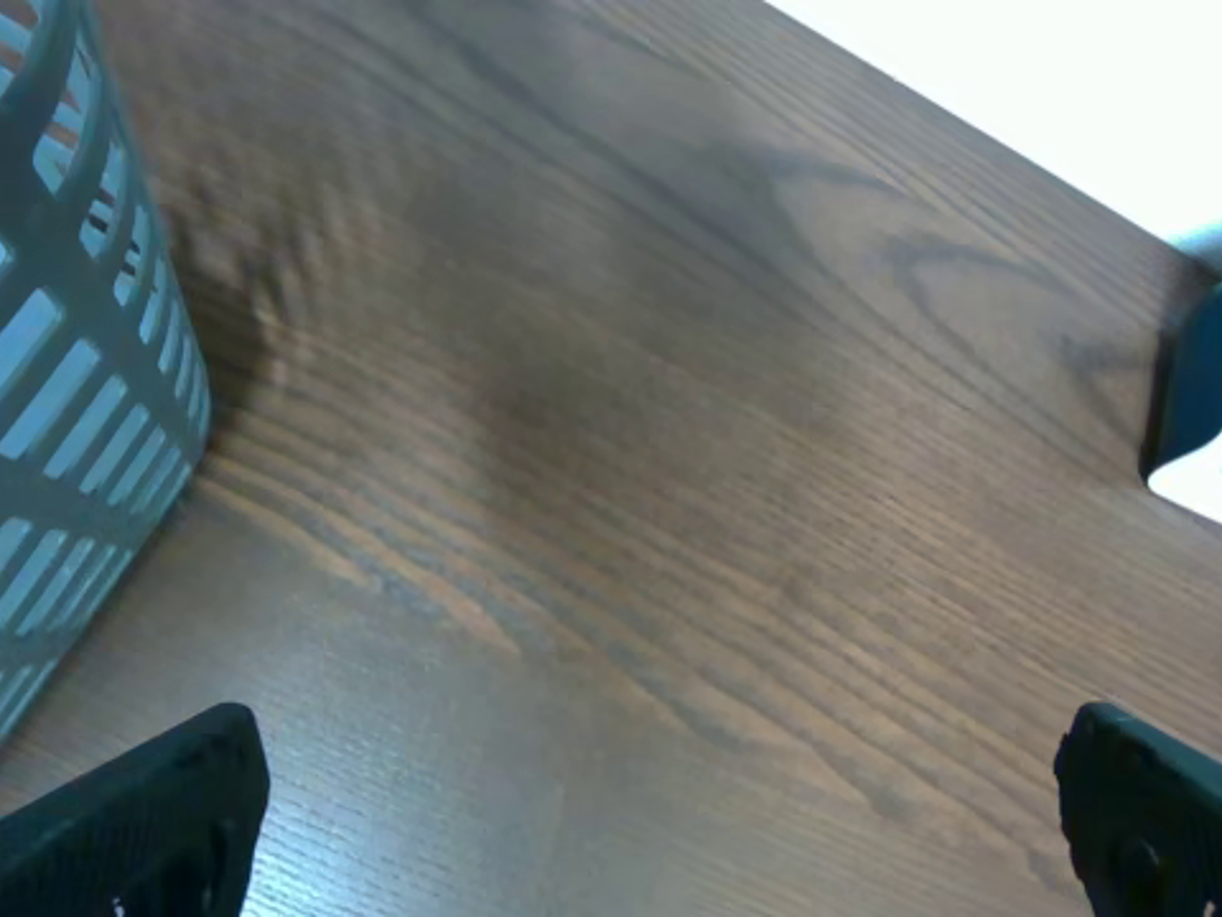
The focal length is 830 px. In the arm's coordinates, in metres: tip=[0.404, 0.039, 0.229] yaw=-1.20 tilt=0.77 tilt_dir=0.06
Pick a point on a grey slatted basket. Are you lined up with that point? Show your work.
Grey slatted basket: at (47, 306)
Spot straight below the gripper: (472, 704)
Error right in the picture ≈ -0.101 m
Error up in the picture ≈ 0.079 m
Picture right, in the arm's axes = (cos(yaw), sin(yaw)) = (cos(-1.20), sin(-1.20)) = (0.362, -0.932)
Picture up, in the arm's axes = (-sin(yaw), cos(yaw)) = (0.932, 0.362)
Move = error right × picture right + error up × picture up = -0.101 × (0.362, -0.932) + 0.079 × (0.932, 0.362) = (0.037, 0.123) m
Goal = tip + move = (0.404, 0.039) + (0.037, 0.123) = (0.441, 0.162) m
Length of the move = √(0.037² + 0.123²) = 0.128 m
Lined up (within 0.02 m)? 0.128 ≥ 0.02, so no
